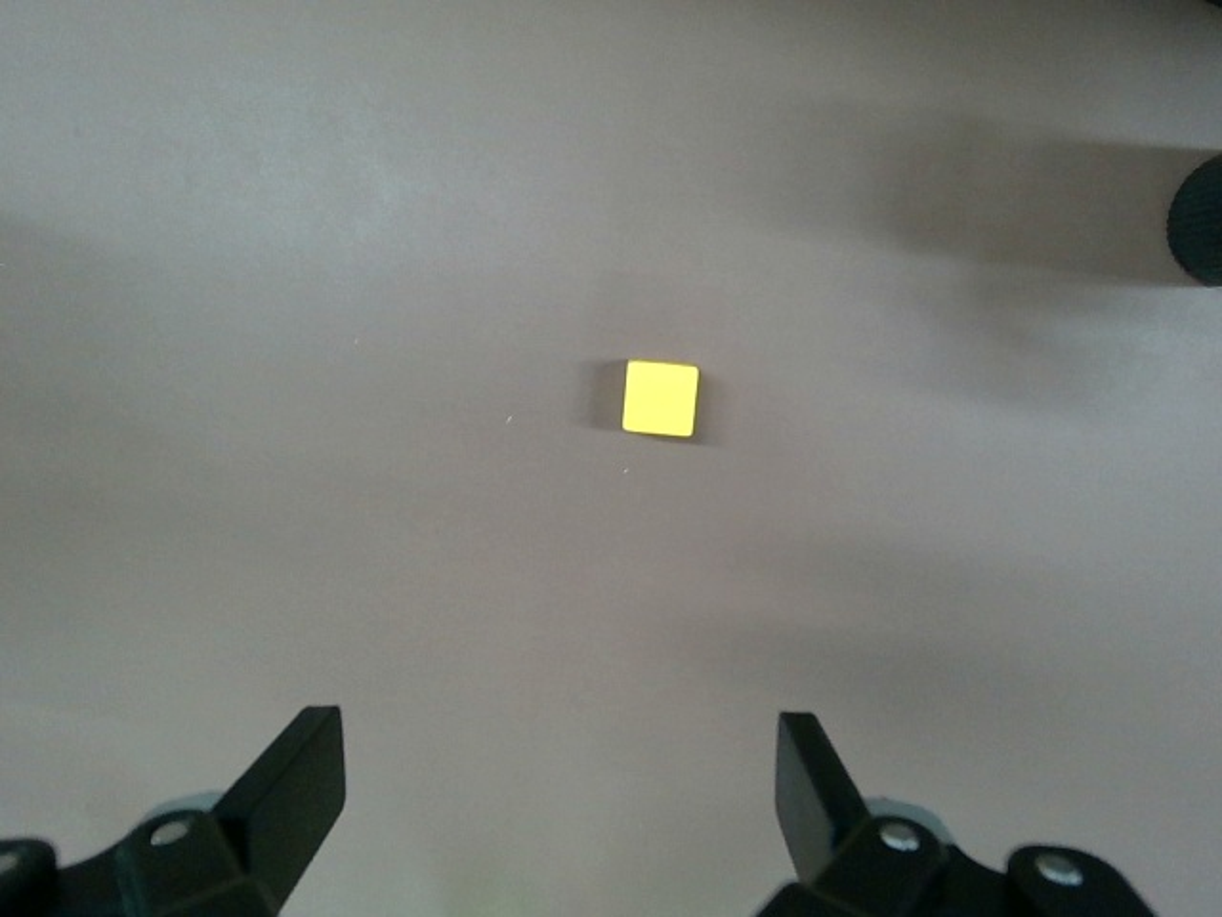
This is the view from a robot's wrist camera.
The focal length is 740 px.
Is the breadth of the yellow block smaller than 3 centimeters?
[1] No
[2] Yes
[1] No
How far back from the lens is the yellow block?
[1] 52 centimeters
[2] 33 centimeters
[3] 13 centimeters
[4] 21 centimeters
[1] 52 centimeters
